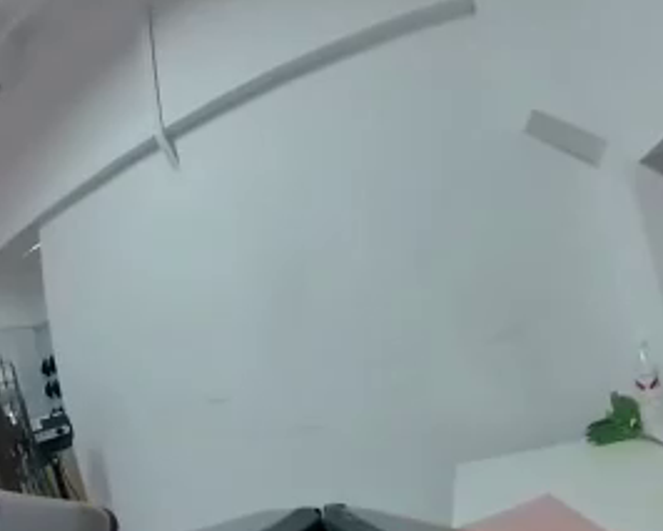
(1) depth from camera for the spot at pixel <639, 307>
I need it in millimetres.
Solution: Estimated at 866 millimetres.
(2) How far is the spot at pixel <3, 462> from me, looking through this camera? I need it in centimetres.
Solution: It's 190.0 centimetres away.
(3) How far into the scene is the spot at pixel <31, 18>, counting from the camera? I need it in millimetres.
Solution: Maybe 1935 millimetres.
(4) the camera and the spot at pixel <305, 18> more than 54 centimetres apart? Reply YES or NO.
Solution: YES.
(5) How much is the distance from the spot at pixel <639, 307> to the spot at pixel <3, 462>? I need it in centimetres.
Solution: Around 353.9 centimetres, point to point.
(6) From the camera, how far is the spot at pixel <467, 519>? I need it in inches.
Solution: Maybe 24.0 inches.
